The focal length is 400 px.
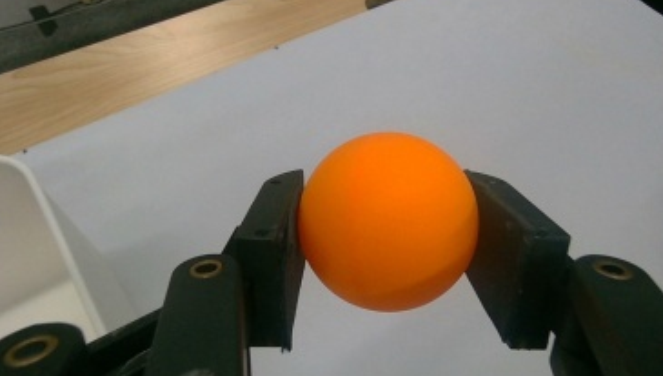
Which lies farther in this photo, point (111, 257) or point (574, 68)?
point (574, 68)

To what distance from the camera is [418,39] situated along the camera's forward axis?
371 millimetres

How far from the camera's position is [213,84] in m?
0.32

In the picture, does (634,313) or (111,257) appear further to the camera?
(111,257)

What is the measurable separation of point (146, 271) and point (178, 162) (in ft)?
0.26

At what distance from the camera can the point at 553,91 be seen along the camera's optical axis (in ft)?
1.16

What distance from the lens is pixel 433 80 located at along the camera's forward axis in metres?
0.34

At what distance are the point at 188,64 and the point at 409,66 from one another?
0.648 feet

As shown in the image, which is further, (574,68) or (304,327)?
(574,68)

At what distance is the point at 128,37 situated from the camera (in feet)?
1.20

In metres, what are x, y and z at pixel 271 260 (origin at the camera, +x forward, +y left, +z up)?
(0.075, 0.011, -0.014)

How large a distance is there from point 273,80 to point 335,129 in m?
0.07

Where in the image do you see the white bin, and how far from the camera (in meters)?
(11, 244), 0.195 meters

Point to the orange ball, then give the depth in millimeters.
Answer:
(387,220), 80 millimeters

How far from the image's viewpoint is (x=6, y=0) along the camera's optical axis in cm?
139.1

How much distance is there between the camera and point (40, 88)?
0.33 metres

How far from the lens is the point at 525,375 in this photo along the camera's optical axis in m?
0.23

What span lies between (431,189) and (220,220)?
20.4cm

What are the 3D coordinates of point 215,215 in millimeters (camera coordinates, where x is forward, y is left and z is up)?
(264, 77, -18)
